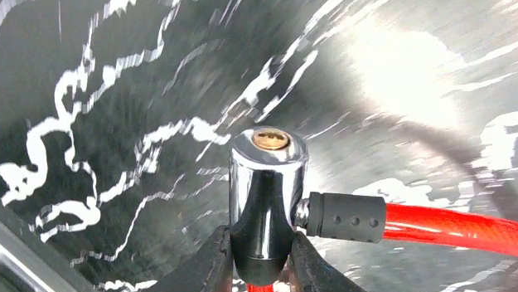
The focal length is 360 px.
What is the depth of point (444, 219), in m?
0.12
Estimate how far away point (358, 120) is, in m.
0.19
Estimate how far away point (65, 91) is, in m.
0.20
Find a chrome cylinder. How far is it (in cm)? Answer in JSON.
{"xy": [269, 152], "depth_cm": 10.8}
